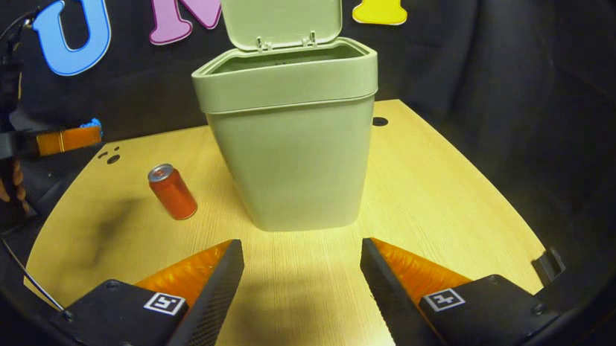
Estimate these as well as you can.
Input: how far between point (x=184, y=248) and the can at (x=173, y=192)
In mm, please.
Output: approx 116 mm
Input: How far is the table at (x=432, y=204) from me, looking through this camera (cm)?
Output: 39.9 cm.
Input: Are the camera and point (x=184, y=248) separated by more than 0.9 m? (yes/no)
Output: No.
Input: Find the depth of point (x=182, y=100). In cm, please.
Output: 60.5 cm from the camera.
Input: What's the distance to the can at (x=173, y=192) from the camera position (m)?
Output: Approximately 0.374 m.
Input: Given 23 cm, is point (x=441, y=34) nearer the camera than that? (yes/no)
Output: No.
